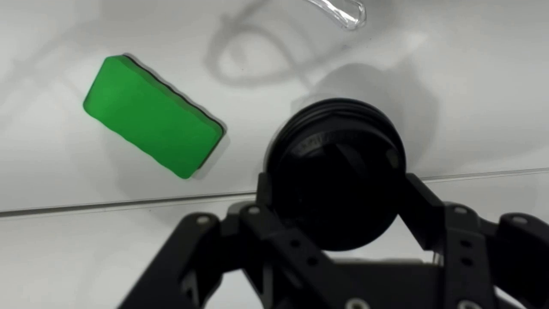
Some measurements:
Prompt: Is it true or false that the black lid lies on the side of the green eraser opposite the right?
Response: False.

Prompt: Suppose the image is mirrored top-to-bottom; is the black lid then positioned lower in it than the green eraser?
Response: No.

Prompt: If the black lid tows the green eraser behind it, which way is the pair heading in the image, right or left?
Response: Right.

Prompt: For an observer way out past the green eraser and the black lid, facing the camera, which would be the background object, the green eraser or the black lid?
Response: The black lid.

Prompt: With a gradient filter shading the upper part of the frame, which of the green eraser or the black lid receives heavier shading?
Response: The green eraser.

